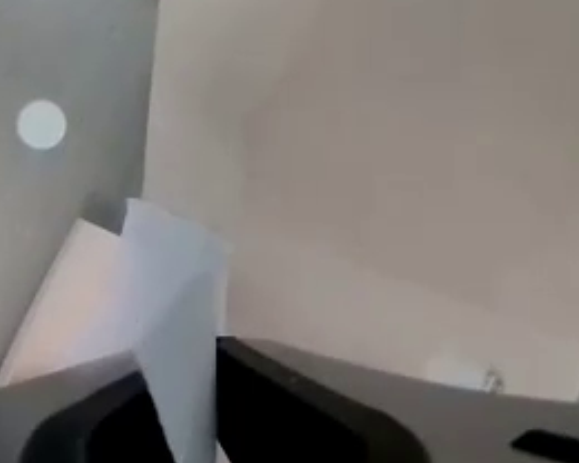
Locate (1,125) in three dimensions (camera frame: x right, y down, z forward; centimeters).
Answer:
(-26.0, -9.1, 22.5)

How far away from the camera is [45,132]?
0.259 metres

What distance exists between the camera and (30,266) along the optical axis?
0.278 metres

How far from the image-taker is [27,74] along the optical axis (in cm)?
23.0

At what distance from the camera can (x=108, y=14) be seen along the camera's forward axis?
0.272 meters

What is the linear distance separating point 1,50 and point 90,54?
0.090 m

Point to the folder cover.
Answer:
[410,103]

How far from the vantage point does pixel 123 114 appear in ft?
1.038

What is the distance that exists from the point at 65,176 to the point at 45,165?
0.024m

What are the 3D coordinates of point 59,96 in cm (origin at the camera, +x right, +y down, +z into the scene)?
(-22.2, -12.9, 26.0)

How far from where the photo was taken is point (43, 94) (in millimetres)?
247

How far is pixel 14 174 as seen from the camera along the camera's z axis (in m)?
0.246

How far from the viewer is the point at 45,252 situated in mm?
288
